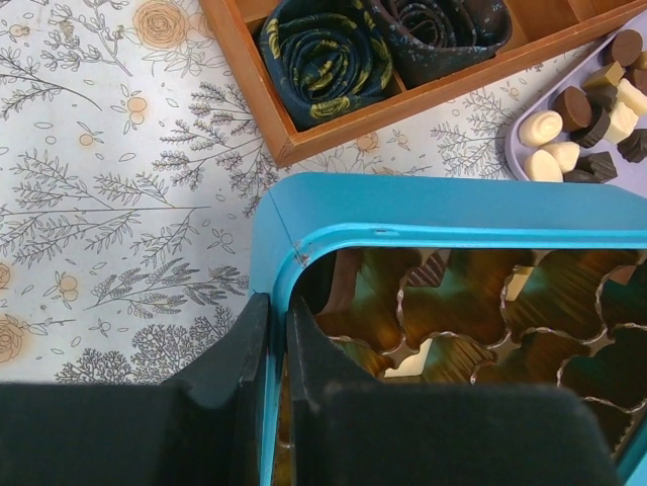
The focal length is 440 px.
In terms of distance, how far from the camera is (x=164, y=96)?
0.981 feet

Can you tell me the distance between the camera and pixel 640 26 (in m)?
0.430

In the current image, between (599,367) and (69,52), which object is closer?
(599,367)

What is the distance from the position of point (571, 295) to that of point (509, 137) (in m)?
0.200

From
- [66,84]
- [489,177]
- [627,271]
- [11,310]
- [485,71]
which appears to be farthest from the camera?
[489,177]

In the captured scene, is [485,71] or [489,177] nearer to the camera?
[485,71]

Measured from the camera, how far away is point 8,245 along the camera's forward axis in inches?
10.10

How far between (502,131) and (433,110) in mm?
64

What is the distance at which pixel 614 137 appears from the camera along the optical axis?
0.393 meters

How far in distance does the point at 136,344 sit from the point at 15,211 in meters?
0.116

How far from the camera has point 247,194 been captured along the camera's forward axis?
12.00 inches

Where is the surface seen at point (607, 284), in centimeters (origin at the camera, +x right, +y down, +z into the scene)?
(11.9, 1.7, 19.3)

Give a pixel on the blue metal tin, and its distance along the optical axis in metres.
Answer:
[461,208], 0.152 metres

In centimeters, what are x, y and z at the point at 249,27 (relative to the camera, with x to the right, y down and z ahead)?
(-4.9, -14.0, 28.1)

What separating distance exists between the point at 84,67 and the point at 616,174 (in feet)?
1.374

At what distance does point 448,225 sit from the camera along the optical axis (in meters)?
0.134

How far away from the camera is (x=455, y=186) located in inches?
7.01

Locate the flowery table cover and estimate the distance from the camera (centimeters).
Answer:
[57,203], 26.8 centimeters

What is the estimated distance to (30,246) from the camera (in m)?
0.260
